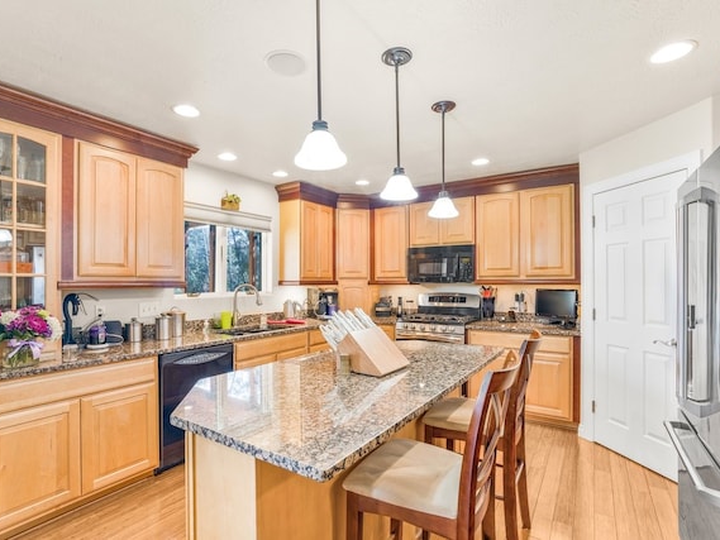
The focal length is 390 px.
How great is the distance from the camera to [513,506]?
5.71ft

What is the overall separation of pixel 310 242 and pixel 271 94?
2.25 meters

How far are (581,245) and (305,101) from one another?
2.65 m

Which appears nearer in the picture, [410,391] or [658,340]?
[410,391]

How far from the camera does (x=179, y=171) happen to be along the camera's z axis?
3098 mm

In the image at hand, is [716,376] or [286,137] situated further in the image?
[286,137]

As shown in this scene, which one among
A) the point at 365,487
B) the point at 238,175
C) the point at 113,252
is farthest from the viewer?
the point at 238,175

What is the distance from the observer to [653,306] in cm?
284

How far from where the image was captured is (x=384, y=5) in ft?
5.08

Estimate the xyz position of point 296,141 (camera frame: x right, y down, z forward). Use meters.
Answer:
(-0.50, -1.00, 3.02)

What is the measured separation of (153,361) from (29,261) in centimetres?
94

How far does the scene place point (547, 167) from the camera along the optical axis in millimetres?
3868

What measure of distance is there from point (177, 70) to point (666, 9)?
221 cm

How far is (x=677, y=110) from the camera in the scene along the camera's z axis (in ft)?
8.51

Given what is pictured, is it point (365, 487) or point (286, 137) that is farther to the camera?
point (286, 137)

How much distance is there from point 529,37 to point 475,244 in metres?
2.67

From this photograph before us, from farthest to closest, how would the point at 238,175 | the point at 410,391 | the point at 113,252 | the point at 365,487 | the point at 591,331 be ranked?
the point at 238,175 > the point at 591,331 > the point at 113,252 > the point at 410,391 > the point at 365,487

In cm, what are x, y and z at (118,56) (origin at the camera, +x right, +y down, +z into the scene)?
(-118, -104, 185)

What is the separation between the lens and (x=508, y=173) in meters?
4.07

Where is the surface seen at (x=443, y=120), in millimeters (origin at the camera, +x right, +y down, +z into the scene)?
(531, -958, 2524)

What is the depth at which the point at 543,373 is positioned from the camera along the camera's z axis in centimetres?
366

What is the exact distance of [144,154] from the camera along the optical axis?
112 inches

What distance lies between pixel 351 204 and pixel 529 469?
3.30 m
